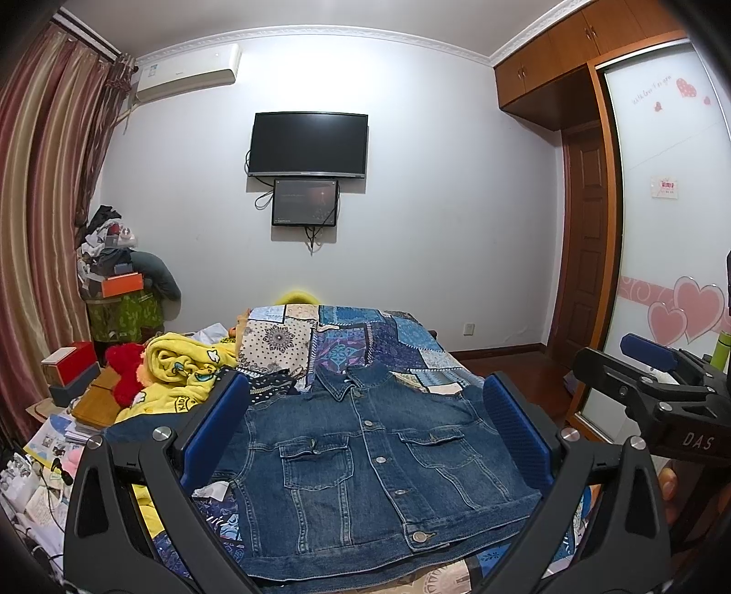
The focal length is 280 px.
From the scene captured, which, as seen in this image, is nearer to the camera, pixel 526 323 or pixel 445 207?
pixel 445 207

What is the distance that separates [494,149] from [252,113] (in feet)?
5.690

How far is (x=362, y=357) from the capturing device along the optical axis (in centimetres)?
84.1

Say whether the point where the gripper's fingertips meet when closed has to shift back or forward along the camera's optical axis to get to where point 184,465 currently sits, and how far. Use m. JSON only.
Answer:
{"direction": "back", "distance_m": 0.070}

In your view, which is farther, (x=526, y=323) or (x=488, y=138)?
(x=526, y=323)

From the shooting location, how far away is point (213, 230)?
1.573 meters

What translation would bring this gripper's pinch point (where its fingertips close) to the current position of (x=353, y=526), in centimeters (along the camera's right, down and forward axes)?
(-1.6, 24.5, 12.3)

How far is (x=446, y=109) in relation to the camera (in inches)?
64.35

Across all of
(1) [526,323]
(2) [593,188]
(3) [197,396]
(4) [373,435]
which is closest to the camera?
(4) [373,435]

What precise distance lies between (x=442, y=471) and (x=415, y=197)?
5.473 feet

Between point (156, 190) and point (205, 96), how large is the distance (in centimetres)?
73.8

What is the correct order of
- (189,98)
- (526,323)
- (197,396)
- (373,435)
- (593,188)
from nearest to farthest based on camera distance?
(373,435)
(197,396)
(189,98)
(593,188)
(526,323)

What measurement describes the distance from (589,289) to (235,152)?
2691mm

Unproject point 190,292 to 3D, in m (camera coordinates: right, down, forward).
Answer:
(-1.186, -0.018, 1.625)

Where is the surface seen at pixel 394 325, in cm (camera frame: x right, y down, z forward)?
(10.6, 11.6, 105.5)

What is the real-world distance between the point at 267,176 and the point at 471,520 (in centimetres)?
177.7

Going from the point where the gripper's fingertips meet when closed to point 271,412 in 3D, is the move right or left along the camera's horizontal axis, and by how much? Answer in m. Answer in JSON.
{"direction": "left", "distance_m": 0.204}

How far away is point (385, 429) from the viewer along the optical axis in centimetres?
50.1

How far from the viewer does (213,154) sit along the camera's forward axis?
145.6 centimetres

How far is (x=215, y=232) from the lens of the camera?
5.178 feet

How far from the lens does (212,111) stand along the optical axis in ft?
4.513

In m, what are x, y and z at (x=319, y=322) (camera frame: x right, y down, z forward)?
(-0.174, 0.100, 1.008)

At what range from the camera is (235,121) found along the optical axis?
142.9 centimetres

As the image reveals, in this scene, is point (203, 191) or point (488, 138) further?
point (488, 138)

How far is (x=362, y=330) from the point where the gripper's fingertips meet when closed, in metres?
0.844

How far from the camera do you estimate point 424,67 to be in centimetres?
153.0

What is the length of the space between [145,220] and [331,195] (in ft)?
4.383
